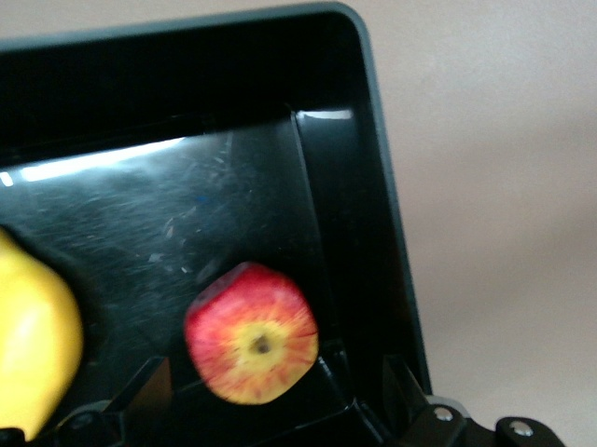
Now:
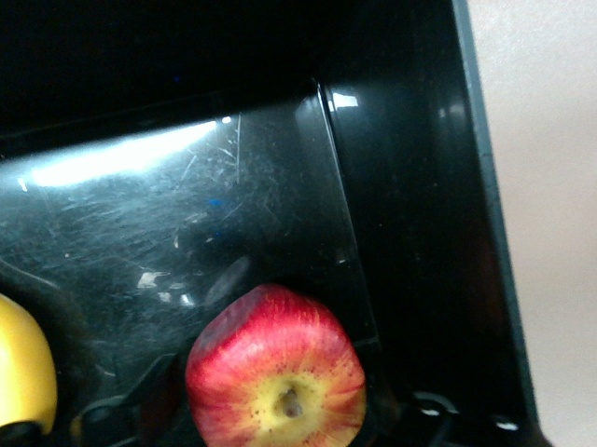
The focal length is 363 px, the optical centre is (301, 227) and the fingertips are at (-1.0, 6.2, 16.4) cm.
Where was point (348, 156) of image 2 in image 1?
[313, 167]
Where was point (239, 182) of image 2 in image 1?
[228, 184]
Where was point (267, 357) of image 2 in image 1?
[246, 308]
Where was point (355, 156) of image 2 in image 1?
[318, 167]
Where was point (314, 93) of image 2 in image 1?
[288, 116]
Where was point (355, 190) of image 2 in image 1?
[318, 192]
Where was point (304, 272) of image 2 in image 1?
[277, 256]
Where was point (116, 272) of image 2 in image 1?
[129, 251]
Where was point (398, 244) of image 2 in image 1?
[346, 233]
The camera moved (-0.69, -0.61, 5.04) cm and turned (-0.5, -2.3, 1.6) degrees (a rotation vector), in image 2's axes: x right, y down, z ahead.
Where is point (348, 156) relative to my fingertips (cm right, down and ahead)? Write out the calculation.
In image 1: (313, 167)
Lens distortion: small
Corrected for the turn = (313, 167) rotated by (0.5, 2.3, -1.6) degrees = (326, 163)
Shift in x = 326 - 348 = -22 px
Pixels from centre = 326 - 301 = 25 px
Depth = (focal length * move right - pixels from centre * move ahead) / shift = (363 * (-0.69) - 25 * 5.04) / (-22) = (-250.47 - 126) / (-22) = -376.47 / (-22) = 17.1 cm
Right of the camera = (x - centre x) * depth / focal length = (348 - 301) * 17.1 / 363 = 2.2 cm
Down from the camera = (y - centre y) * depth / focal length = (156 - 227) * 17.1 / 363 = -3.3 cm
Offset = (right, down, depth) - fingertips = (2.2, -3.3, 17.1) - (-1.0, 6.2, 16.4) = (3.2, -9.5, 0.7) cm
Between the fingers? no
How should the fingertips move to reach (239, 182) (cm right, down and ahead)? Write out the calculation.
In image 1: (228, 184)
Lens distortion: small
Corrected for the turn = (228, 184) rotated by (0.5, 2.3, -1.6) degrees = (242, 183)
Shift in x = 242 - 239 = 3 px, too small to triangulate
Depth ~ 17.6 cm
Right of the camera = (x - centre x) * depth / focal length = (239 - 301) * 17.6 / 363 = -3.0 cm
Down from the camera = (y - centre y) * depth / focal length = (182 - 227) * 17.6 / 363 = -2.2 cm
Offset = (right, down, depth) - fingertips = (-3.0, -2.2, 17.6) - (-1.0, 6.2, 16.4) = (-2.0, -8.4, 1.2) cm
Between the fingers? no
